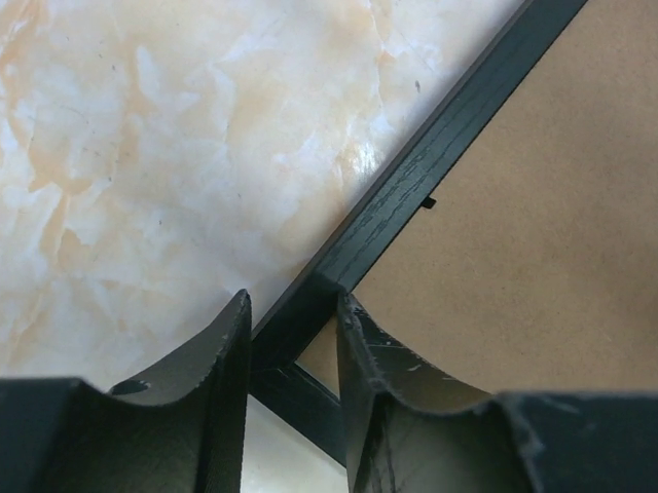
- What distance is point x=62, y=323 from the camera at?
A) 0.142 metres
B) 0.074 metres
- A)
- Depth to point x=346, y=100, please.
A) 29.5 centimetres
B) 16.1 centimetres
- B)
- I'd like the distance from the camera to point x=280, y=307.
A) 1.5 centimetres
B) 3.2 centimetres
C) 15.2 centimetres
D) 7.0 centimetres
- C)
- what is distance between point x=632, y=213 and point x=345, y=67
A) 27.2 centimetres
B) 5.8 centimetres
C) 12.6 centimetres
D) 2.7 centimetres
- C)
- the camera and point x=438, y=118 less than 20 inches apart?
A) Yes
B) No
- A)
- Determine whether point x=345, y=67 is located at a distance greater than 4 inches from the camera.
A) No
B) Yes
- B)
